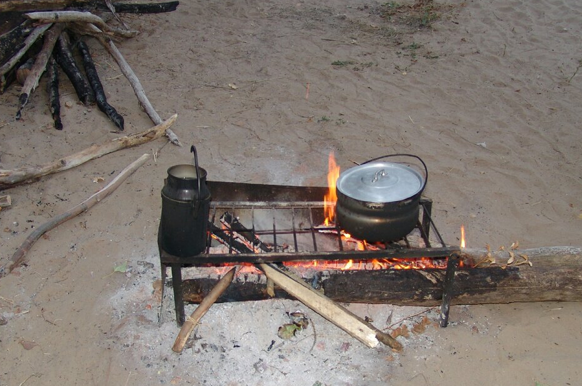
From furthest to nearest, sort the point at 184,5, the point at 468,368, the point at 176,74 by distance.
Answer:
the point at 184,5
the point at 176,74
the point at 468,368

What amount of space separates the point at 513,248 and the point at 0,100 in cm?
563

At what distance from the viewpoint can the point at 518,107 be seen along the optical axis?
6404mm

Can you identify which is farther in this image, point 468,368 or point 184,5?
point 184,5

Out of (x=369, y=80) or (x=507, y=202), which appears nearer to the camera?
(x=507, y=202)

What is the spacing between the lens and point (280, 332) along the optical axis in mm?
3332

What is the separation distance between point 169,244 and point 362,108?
401cm

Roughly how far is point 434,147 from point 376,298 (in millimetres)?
2779

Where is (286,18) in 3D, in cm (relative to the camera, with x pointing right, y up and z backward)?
(-7, 313, -880)

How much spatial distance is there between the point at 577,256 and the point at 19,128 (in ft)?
18.0

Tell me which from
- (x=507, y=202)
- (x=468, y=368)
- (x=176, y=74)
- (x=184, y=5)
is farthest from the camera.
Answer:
(x=184, y=5)

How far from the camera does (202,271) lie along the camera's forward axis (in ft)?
11.4

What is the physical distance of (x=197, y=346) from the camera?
322cm

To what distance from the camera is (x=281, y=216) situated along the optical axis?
411 centimetres

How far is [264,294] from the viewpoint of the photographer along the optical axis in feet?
11.1

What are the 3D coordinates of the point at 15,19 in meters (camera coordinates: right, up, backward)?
(-3.40, 2.14, -6.13)

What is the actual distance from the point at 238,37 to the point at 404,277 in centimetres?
586

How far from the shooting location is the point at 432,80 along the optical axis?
276 inches

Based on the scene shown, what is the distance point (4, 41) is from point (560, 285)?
6.25m

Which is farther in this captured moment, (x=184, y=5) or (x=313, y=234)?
(x=184, y=5)

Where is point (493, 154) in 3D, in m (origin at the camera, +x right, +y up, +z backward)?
(2.33, 0.44, -5.51)

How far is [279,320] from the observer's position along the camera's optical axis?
3.41 m

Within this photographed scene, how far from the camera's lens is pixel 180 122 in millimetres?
5861
